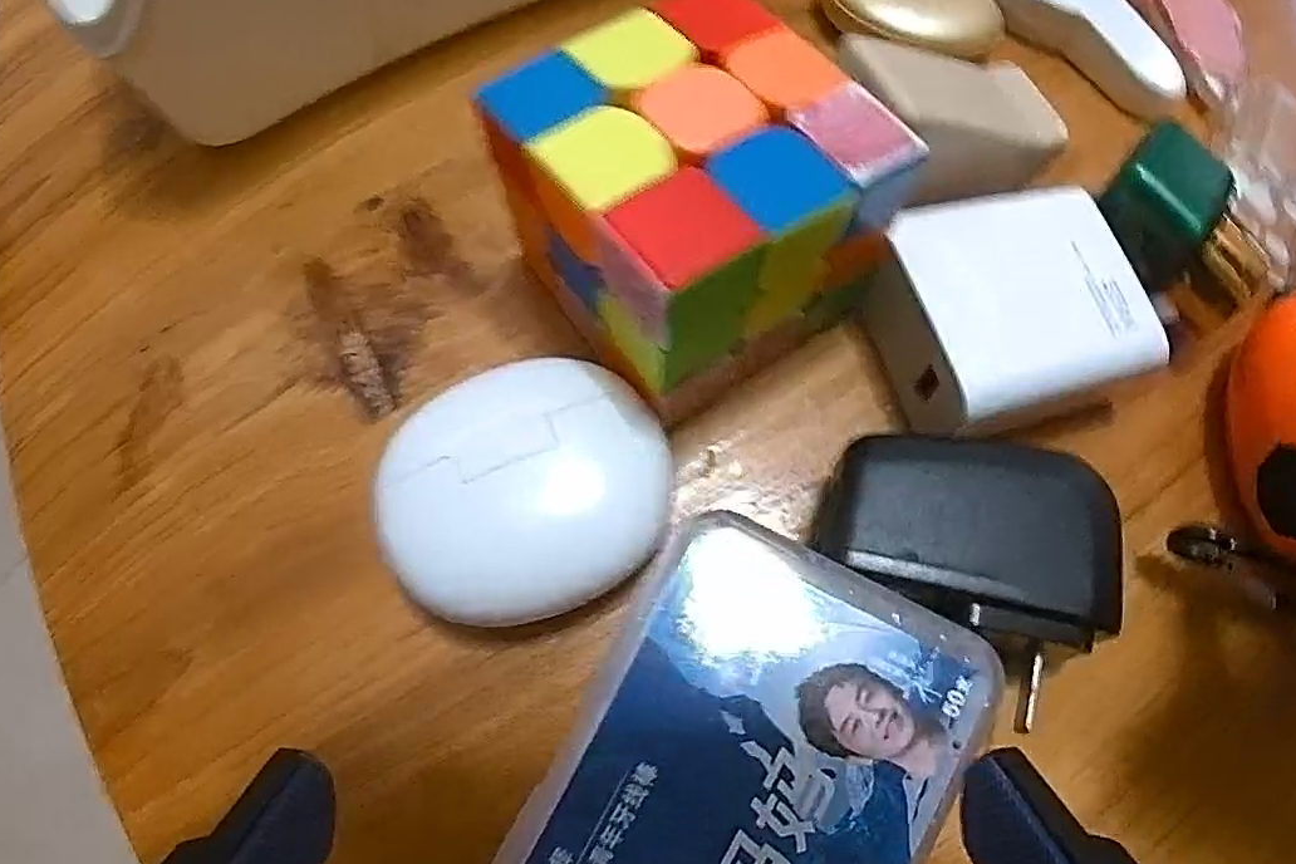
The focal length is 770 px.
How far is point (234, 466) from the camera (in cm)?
15.4
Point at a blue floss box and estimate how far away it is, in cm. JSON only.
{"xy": [726, 815], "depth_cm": 10.2}
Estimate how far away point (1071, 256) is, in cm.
13.0
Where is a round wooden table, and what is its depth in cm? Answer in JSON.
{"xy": [161, 353], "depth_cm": 16.0}
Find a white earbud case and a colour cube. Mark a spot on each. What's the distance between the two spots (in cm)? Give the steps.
White earbud case: pixel (525, 489), depth: about 12.9 cm
Colour cube: pixel (702, 190), depth: about 10.2 cm
Offset across the image: about 5.0 cm
Depth offset = 12.9 - 10.2 = 2.7 cm
Total distance = sqrt(offset across the image^2 + depth offset^2) = sqrt(5.0^2 + 2.7^2) = 5.7 cm
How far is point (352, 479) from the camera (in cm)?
15.3
